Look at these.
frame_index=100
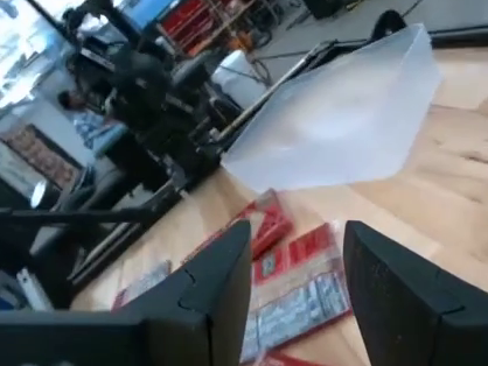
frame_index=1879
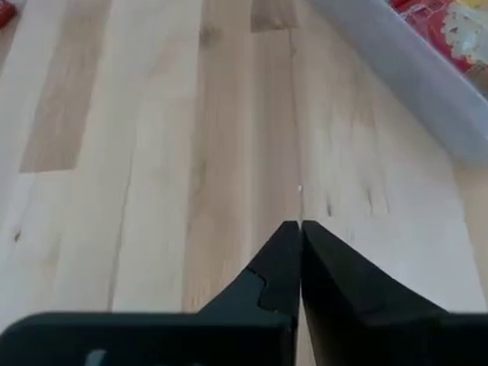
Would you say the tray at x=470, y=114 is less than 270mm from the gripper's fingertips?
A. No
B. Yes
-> B
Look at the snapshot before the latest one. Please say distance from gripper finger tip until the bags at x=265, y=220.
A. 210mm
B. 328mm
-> B
